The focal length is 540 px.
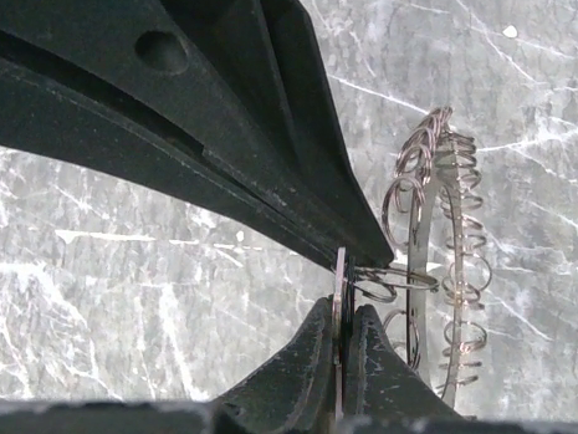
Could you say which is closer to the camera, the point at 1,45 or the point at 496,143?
the point at 1,45

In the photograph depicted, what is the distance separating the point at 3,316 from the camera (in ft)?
1.596

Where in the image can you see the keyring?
[441,259]

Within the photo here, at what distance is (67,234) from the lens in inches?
18.99

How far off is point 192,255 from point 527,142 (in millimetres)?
259

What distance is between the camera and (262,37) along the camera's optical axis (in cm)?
13.9

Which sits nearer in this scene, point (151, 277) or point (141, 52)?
point (141, 52)

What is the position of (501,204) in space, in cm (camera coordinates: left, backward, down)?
(-14.0, -33.8, -0.8)

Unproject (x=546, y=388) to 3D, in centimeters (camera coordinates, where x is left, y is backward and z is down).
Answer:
(-15.4, -29.6, 10.3)

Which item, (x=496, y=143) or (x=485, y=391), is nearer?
(x=485, y=391)

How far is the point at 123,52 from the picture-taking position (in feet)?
0.347

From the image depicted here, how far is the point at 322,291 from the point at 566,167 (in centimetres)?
18.3

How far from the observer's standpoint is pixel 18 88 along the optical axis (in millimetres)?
108

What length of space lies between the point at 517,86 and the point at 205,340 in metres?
0.286

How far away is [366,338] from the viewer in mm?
110

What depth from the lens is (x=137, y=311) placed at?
432 millimetres

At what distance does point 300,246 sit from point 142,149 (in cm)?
4.5

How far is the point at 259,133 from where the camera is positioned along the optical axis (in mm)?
121
